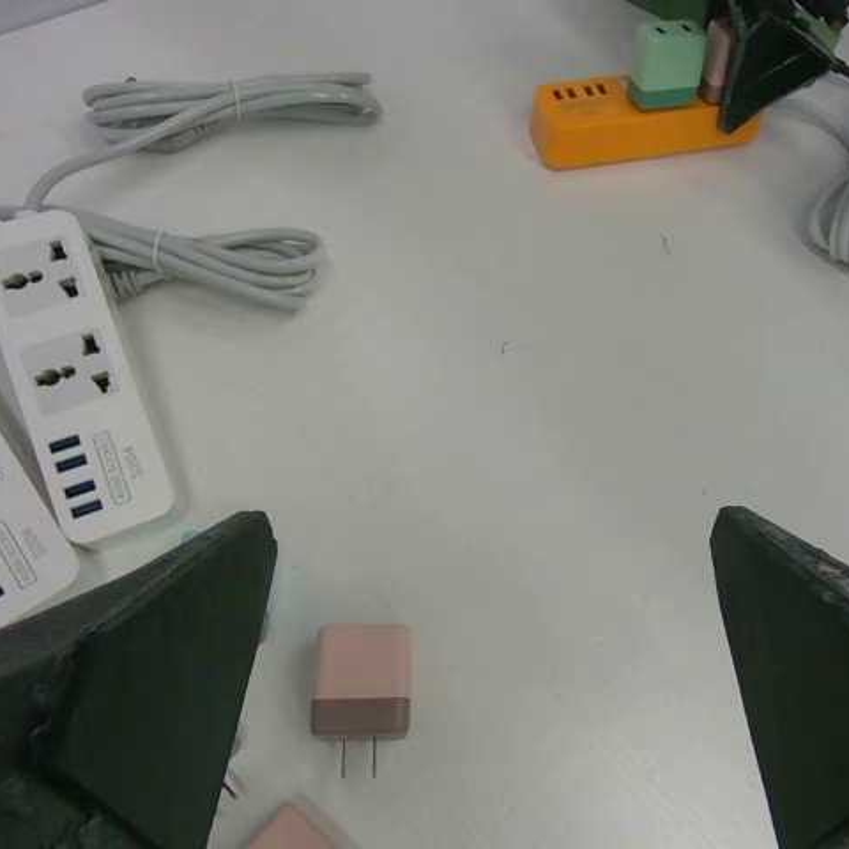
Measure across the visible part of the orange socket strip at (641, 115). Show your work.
Actual size ≈ 12.5 cm
Opposite edges: (530, 130), (716, 106)
Size in pixels = √((716 - 530)² + (130 - 106)²) = 188 px
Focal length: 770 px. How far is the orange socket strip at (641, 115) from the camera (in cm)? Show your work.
Distance = focal length · actual size / size in pixels = 770 · 12.5 / 188 = 51.2 cm
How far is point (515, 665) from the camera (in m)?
0.356
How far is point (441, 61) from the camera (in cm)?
54.9
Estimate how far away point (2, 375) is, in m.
0.394
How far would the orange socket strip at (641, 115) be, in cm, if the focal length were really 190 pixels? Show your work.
Distance = focal length · actual size / size in pixels = 190 · 12.5 / 188 = 12.6 cm
